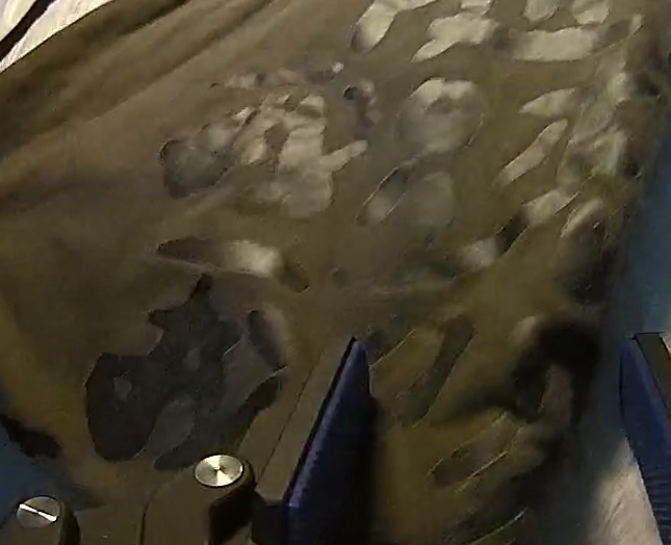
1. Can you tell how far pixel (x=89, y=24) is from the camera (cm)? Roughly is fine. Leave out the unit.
24
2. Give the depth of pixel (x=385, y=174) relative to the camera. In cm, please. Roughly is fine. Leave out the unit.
16
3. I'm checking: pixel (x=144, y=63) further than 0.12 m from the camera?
yes
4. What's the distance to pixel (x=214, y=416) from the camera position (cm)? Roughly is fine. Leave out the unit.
14
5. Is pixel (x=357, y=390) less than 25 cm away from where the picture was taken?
yes
